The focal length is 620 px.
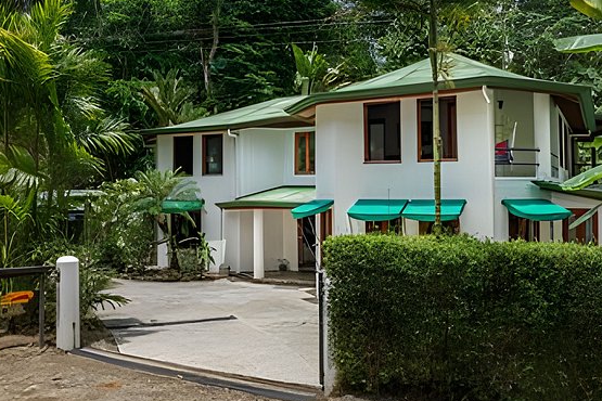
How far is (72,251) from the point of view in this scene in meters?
10.3

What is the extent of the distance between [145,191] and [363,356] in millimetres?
14950

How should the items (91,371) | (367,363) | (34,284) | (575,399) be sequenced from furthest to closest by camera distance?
(34,284) → (91,371) → (367,363) → (575,399)

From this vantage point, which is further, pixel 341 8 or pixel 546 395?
pixel 341 8

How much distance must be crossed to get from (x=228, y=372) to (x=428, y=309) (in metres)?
3.08

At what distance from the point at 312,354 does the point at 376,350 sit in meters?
2.83

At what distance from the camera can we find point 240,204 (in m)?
19.3

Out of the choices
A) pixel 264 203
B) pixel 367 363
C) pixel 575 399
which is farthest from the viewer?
pixel 264 203

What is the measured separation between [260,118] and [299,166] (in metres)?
2.31

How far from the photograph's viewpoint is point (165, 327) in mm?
11291

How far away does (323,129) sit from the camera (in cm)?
1649

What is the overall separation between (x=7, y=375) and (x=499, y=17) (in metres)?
26.1

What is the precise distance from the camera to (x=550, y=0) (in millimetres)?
28245

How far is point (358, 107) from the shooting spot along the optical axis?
52.3 ft

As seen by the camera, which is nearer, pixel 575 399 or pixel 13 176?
pixel 575 399

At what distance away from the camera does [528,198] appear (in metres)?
14.5

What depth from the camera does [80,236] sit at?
37.1ft

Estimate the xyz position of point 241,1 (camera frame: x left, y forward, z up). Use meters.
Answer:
(3.14, 32.08, 10.48)

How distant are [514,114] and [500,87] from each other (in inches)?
157

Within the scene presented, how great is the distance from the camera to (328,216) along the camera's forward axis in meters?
17.3

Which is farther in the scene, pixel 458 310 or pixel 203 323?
pixel 203 323

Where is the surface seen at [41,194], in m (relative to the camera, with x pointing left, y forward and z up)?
(4.68, 11.14, 0.11)

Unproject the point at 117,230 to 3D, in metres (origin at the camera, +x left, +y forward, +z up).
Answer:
(3.53, 11.91, -0.57)
